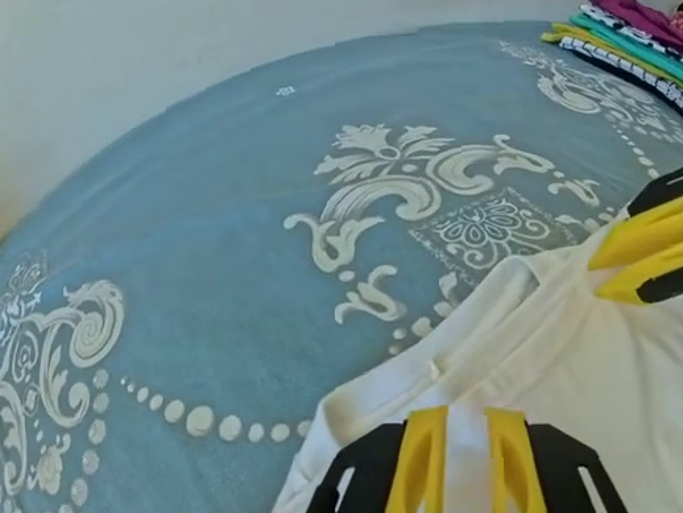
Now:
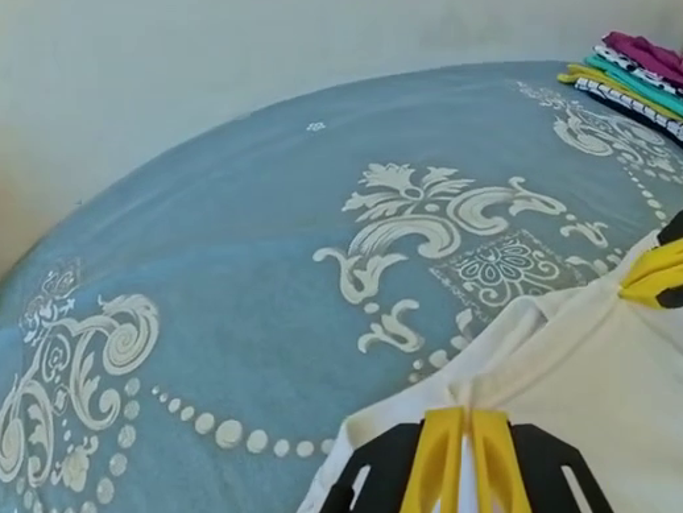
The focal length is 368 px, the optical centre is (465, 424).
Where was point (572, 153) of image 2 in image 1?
[559, 111]
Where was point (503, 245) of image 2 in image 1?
[487, 205]
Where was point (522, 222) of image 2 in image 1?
[508, 180]
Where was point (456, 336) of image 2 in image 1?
[440, 302]
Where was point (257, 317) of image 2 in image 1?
[225, 293]
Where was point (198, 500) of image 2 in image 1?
[172, 495]
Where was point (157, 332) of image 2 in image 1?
[123, 319]
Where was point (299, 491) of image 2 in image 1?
[277, 479]
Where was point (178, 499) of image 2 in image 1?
[152, 495]
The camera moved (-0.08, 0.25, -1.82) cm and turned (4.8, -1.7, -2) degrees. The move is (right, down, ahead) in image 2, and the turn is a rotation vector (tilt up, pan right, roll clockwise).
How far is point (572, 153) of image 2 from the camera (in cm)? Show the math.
Match in image 1: (559, 111)
Lens distortion: too large to triangulate
Estimated depth ≈ 38.1 cm
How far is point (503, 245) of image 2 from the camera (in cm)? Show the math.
Match in image 1: (487, 205)
Lens distortion: too large to triangulate
Estimated depth ≈ 29.7 cm
